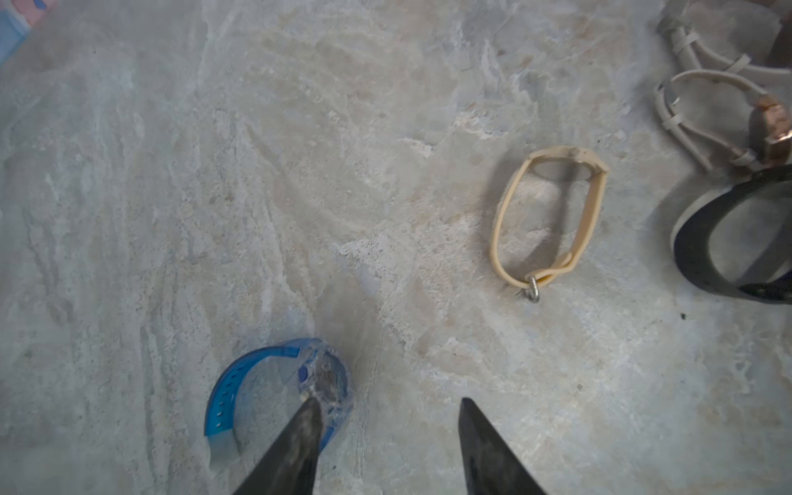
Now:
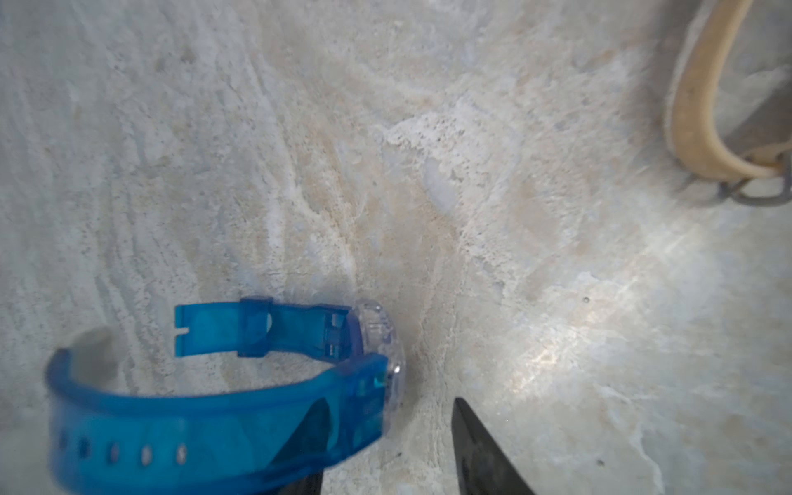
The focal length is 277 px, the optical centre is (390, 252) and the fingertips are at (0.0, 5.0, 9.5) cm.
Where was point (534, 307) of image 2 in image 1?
[423, 359]
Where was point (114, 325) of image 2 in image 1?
[146, 362]
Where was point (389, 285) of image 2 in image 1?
[335, 340]
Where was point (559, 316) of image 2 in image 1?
[438, 365]
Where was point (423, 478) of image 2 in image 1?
[350, 488]
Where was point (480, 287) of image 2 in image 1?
[391, 344]
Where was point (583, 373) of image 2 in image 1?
[455, 405]
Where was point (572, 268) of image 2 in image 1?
[444, 334]
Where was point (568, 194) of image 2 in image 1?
[440, 289]
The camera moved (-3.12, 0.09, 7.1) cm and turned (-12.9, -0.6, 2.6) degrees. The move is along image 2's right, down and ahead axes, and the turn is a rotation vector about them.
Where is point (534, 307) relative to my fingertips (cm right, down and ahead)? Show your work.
Same point in image 1: (423, 359)
Lens distortion: small
With the camera's turn undone = (423, 359) rotated by (12.9, 0.6, -2.6) degrees = (427, 291)
Shift in x = 427 - 534 = -107 px
Pixels from centre = 427 - 390 = 37 px
Depth = (focal length * move right - pixels from centre * move ahead) / shift = (277 * (-3.12) - 37 * 7.1) / (-107) = (-864.24 - 262.7) / (-107) = -1126.94 / (-107) = 10.5 cm
Right of the camera = (x - centre x) * depth / focal length = (534 - 390) * 10.5 / 277 = 5.5 cm
Down from the camera = (y - centre y) * depth / focal length = (307 - 252) * 10.5 / 277 = 2.1 cm
Offset = (right, down, depth) - fingertips = (5.5, 2.1, 10.5) - (0.0, 5.0, 9.5) = (5.5, -2.9, 1.0) cm
Would closing now pinch that exact spot? no
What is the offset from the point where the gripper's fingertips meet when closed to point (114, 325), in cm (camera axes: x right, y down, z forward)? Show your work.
Same point in image 1: (146, 362)
Lens distortion: small
With the camera's turn undone = (146, 362) rotated by (12.9, 0.6, -2.6) degrees = (170, 304)
Shift in x = 170 - 114 = 56 px
Pixels from centre = 170 - 390 = -220 px
Depth = (focal length * move right - pixels from centre * move ahead) / shift = (277 * (-3.12) - (-220) * 7.1) / 56 = (-864.24 - (-1562)) / 56 = 697.76 / 56 = 12.5 cm
Right of the camera ~ -12.5 cm
Down from the camera ~ 3.1 cm
Offset = (right, down, depth) - fingertips = (-12.5, 3.1, 12.5) - (0.0, 5.0, 9.5) = (-12.5, -1.9, 3.0) cm
Would closing now pinch that exact spot? no
